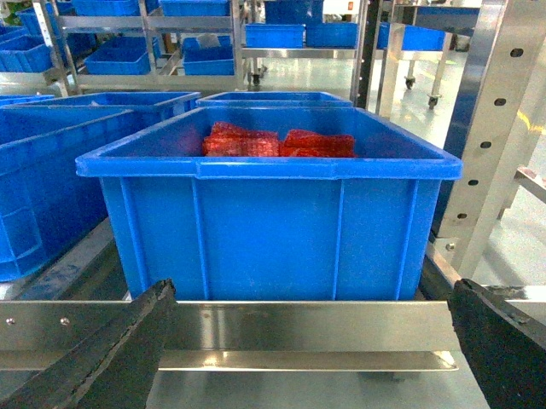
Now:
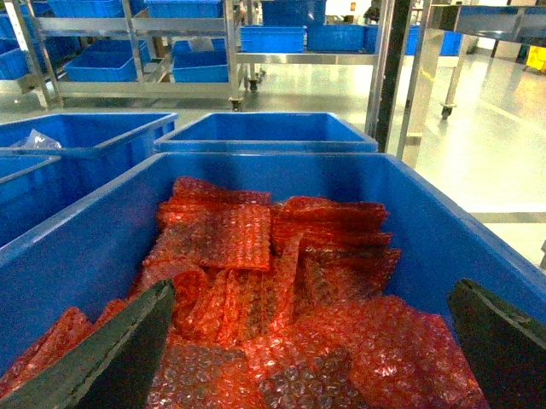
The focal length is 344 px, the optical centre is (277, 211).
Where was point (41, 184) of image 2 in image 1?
[124, 125]
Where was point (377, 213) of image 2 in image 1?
[348, 140]
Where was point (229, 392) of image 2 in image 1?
hidden
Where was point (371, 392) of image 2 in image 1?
hidden
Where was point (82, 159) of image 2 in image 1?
[144, 113]
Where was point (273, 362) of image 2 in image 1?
hidden
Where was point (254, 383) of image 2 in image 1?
hidden
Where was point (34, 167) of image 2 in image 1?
[120, 113]
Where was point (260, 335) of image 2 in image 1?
hidden
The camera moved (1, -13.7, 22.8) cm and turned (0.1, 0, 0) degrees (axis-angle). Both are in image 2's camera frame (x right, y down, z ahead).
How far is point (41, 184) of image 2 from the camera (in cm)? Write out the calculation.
In image 1: (124, 125)
Lens distortion: small
Corrected for the turn = (124, 125) rotated by (-0.1, 0, 0) degrees = (124, 126)
Parallax in x = 124 − 41 = 83 px
Pixels from centre = 124 − 277 = -153 px
Depth = (focal length × move right − pixels from centre × move ahead) / parallax = (344 × 1 − (-153) × 22.8) / 83 = (344 − (-3488.4)) / 83 = 3832.4 / 83 = 46.2 cm
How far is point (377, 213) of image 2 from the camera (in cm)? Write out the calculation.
In image 1: (348, 140)
Lens distortion: small
Corrected for the turn = (348, 140) rotated by (-0.1, 0, 0) degrees = (348, 141)
Parallax in y = 141 − 213 = -72 px
Pixels from centre = 141 − 211 = -70 px
Depth = (focal length × move down − pixels from centre × move ahead) / parallax = (344 × (-13.7) − (-70) × 22.8) / (-72) = (-4712.8 − (-1596)) / (-72) = -3116.8 / (-72) = 43.3 cm
